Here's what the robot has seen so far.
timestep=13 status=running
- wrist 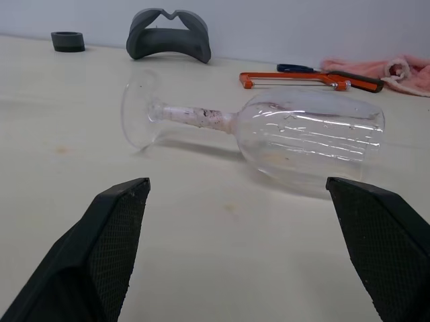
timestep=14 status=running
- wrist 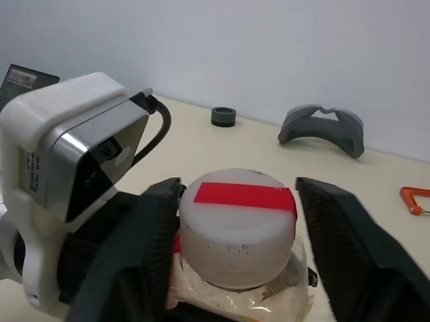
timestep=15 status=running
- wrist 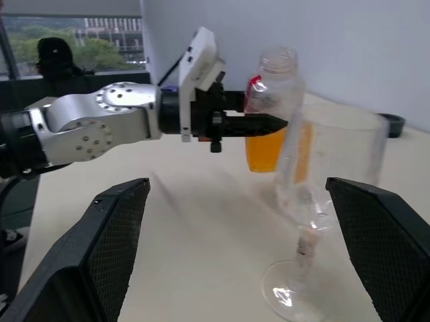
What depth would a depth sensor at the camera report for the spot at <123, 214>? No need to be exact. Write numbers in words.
seventy-five millimetres
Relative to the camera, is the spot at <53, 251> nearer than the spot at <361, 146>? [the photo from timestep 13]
yep
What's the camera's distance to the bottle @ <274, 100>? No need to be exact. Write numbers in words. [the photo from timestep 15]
two hundred eighty-six millimetres
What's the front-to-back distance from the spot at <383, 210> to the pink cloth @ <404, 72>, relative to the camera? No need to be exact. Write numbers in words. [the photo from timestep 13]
four hundred fifty-eight millimetres
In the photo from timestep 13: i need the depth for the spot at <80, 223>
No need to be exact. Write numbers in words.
sixty-five millimetres
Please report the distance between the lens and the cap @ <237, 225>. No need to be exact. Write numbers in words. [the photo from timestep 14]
eighty-three millimetres
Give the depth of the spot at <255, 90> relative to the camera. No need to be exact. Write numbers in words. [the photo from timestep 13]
four hundred forty millimetres
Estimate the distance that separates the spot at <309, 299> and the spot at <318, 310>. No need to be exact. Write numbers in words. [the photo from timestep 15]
eleven millimetres
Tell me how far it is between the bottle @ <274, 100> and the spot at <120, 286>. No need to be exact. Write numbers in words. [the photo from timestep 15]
two hundred fifty-four millimetres
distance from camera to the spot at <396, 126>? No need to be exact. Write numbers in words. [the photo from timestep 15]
five hundred sixty-three millimetres
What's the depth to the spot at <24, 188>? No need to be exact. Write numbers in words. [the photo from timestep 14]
ninety-seven millimetres
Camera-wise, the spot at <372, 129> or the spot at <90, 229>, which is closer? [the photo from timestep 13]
the spot at <90, 229>
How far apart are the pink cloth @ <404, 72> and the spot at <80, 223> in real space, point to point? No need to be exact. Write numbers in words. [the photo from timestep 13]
six hundred fifty-five millimetres
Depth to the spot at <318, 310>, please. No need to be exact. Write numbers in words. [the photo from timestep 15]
two hundred thirty-six millimetres
